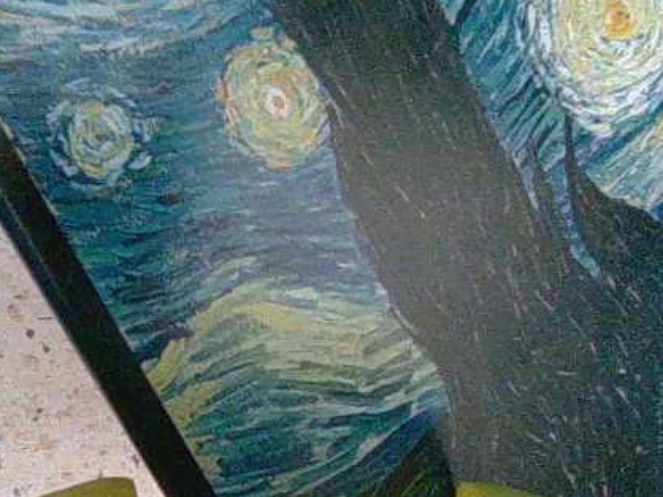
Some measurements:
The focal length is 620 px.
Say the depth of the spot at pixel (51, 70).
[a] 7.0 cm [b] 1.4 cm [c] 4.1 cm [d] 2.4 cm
a
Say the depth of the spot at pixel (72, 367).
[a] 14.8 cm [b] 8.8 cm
a
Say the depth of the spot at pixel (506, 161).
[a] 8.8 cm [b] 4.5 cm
a
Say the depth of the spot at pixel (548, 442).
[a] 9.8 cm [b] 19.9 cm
a
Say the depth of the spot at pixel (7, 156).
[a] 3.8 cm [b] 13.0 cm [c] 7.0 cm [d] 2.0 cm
c
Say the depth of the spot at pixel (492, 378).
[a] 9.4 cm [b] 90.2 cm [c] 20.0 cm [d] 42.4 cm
a
